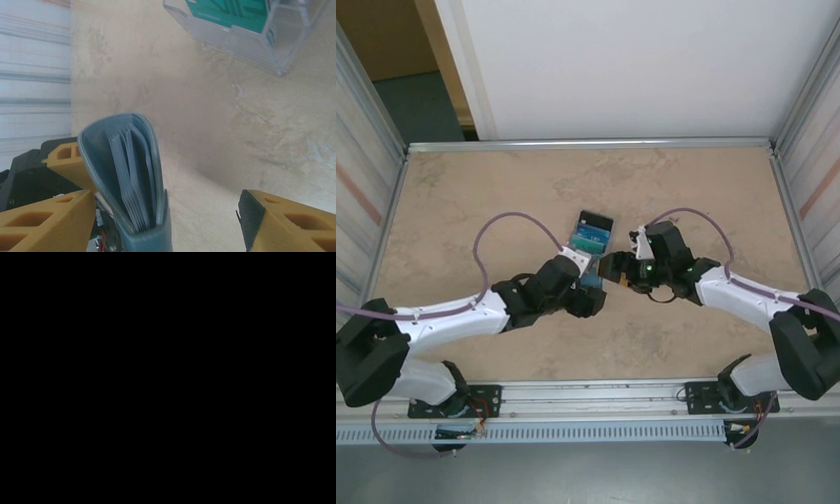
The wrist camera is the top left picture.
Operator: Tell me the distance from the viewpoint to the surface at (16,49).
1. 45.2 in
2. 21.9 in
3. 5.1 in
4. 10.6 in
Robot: 2. 21.9 in
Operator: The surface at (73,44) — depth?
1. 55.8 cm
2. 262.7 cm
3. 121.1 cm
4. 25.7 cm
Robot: 1. 55.8 cm
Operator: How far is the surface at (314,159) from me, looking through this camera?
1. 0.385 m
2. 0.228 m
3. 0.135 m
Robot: 3. 0.135 m
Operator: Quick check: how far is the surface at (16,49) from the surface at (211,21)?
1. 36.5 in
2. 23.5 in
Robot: 2. 23.5 in
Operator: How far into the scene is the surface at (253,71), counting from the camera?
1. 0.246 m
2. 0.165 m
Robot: 2. 0.165 m
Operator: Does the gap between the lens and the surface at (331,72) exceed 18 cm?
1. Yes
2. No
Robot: 2. No
